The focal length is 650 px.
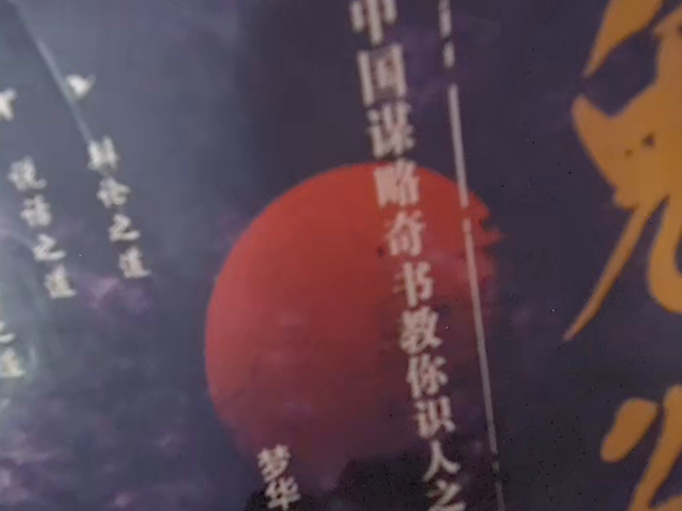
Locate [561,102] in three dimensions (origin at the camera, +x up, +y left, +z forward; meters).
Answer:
(0.016, -0.025, 0.079)

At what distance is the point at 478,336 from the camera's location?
8.0 centimetres

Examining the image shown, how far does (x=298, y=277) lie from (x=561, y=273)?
32 mm

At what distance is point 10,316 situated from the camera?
2.66 inches

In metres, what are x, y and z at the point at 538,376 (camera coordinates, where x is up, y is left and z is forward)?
(-0.015, -0.025, 0.083)

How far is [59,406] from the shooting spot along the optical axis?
0.070m

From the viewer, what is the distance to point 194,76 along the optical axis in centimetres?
6.9

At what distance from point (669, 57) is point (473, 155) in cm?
2.5

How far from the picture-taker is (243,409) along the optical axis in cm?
7.6

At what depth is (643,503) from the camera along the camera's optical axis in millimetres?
91

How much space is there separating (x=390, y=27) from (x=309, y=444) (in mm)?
46

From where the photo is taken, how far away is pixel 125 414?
0.073 meters

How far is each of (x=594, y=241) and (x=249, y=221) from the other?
0.137 ft

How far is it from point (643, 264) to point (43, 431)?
0.074 meters

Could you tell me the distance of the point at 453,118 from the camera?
0.076m

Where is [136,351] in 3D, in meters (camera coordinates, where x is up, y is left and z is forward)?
(-0.010, 0.024, 0.072)

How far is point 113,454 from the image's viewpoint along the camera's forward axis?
0.239 ft
